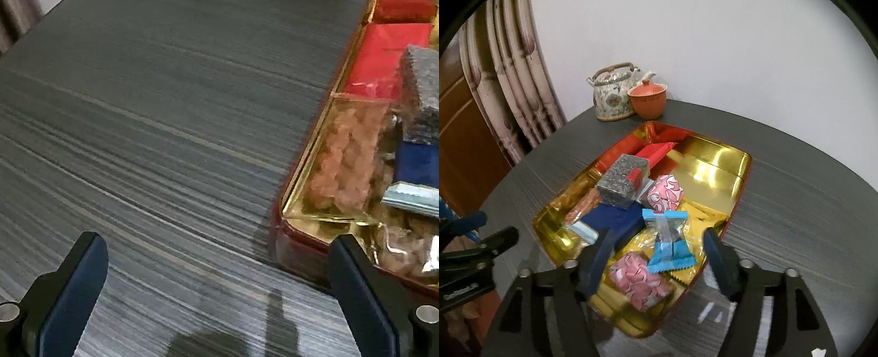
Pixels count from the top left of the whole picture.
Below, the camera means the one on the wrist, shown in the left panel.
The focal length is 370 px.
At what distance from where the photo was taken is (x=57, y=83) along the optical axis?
27.9 centimetres

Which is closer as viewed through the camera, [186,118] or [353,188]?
[353,188]

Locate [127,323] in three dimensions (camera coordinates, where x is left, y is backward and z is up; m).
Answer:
(0.049, -0.185, -0.079)

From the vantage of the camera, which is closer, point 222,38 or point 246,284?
point 246,284

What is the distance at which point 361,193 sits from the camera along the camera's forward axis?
18.2cm

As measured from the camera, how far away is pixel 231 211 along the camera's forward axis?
0.708ft

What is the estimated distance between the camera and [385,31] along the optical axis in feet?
0.85

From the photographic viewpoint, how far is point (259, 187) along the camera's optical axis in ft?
0.73

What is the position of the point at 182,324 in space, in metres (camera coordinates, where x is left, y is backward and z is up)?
(0.019, -0.184, -0.078)

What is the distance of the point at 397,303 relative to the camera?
78 millimetres

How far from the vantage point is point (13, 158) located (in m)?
0.24

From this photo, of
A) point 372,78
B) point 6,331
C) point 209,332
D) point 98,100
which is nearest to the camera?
point 6,331

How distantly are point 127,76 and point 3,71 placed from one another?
13.2cm

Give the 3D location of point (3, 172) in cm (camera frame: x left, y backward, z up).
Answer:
(15.8, -23.8, 0.0)

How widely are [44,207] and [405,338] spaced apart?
0.716 ft

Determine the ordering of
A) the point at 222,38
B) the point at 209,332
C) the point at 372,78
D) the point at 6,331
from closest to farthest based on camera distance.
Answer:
the point at 6,331, the point at 209,332, the point at 372,78, the point at 222,38

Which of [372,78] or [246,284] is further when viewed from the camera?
[372,78]

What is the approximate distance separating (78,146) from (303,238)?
168mm

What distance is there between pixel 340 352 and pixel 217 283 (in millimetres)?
76

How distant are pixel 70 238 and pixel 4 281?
0.05 metres

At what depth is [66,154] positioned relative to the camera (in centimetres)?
24.3

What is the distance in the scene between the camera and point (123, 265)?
0.20 metres

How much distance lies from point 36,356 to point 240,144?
19.1 cm
